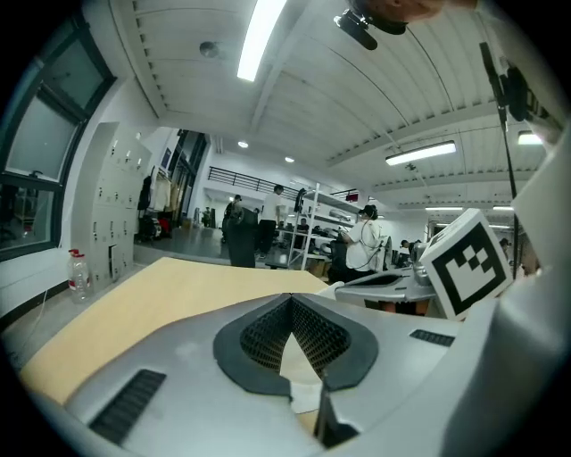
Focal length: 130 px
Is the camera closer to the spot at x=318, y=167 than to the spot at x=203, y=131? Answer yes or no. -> no
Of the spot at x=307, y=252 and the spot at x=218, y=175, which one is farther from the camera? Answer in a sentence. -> The spot at x=218, y=175 is farther.
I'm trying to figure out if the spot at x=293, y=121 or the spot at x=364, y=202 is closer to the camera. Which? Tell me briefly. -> The spot at x=293, y=121, it seems.
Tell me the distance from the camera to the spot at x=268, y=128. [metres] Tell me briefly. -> 2.24m or so.
